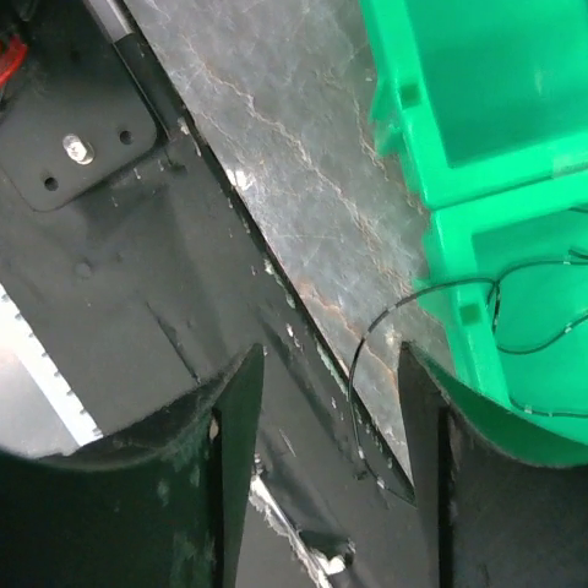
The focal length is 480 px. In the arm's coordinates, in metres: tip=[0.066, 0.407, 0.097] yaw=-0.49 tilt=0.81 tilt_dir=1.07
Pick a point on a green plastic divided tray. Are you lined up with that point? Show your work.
Green plastic divided tray: at (502, 94)
Going straight down, the gripper lands at: (328, 319)
Offset right in the image ≈ 0.081 m
Offset up in the image ≈ 0.103 m
Image right, in the arm's axes = (cos(yaw), sin(yaw)) = (cos(-0.49), sin(-0.49)) = (0.882, -0.471)
Image up, in the arm's axes = (-sin(yaw), cos(yaw)) = (0.471, 0.882)
Move = offset right * image right + offset up * image up = 0.081 * (0.882, -0.471) + 0.103 * (0.471, 0.882) = (0.120, 0.053) m
New position = tip + move = (0.066, 0.407) + (0.120, 0.053) = (0.186, 0.460) m
Length of the move = sqrt(0.120^2 + 0.053^2) = 0.131 m
Lined up (within 0.02 m)? 0.131 >= 0.02, so no
